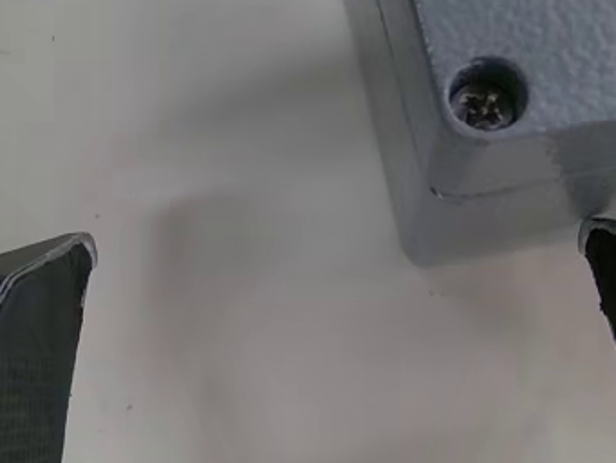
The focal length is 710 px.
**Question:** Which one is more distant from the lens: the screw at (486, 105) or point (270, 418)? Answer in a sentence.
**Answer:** Comparing how far the screw at (486, 105) and point (270, 418) are from the camera, the farther is point (270, 418).

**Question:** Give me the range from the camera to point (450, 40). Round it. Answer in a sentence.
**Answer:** The camera sees point (450, 40) at a depth of 0.08 meters.

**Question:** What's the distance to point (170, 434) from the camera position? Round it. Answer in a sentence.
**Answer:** Point (170, 434) sits 0.13 meters from the camera.

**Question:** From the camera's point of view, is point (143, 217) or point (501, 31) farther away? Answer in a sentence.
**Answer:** Between point (501, 31) and point (143, 217), the more distant from the lens is point (143, 217).

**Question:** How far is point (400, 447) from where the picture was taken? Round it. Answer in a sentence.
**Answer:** In camera coordinates, point (400, 447) has a depth of 0.13 meters.

